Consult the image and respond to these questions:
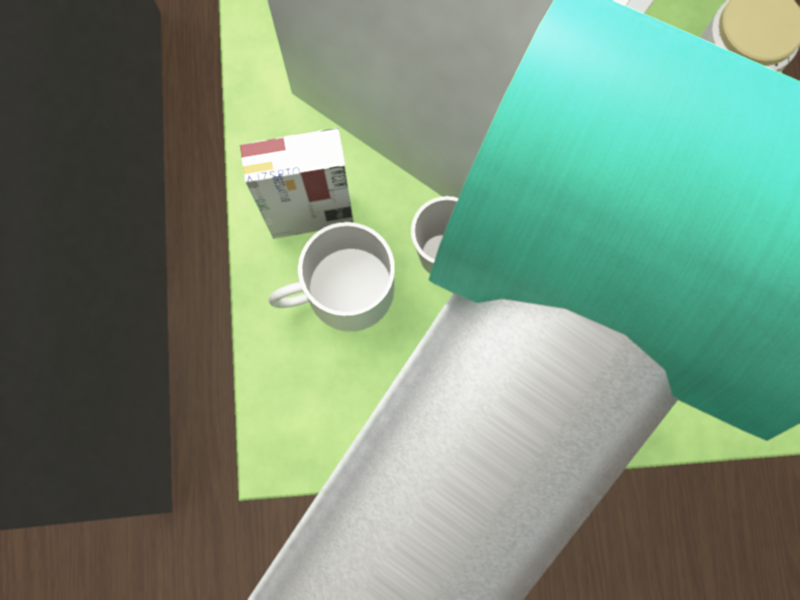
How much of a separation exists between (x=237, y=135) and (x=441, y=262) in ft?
2.36

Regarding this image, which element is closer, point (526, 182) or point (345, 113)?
point (526, 182)

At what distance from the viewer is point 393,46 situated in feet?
2.25

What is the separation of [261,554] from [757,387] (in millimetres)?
1359

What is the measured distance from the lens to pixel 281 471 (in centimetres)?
86.4

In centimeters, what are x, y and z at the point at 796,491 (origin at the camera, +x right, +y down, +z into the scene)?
(70.0, 33.8, 152.4)

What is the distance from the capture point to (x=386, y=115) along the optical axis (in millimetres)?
825

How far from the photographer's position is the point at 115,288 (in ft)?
4.21

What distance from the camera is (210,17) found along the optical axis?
1.72m

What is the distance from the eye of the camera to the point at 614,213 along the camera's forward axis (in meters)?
0.24

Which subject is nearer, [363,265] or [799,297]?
[799,297]

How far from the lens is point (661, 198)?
236 millimetres

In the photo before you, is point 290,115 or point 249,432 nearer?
point 249,432

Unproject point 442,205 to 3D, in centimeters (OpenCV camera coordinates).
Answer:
(4.2, -9.2, 84.3)

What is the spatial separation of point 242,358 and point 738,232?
70.6cm

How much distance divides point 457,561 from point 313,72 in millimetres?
659

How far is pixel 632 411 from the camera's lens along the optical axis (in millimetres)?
267
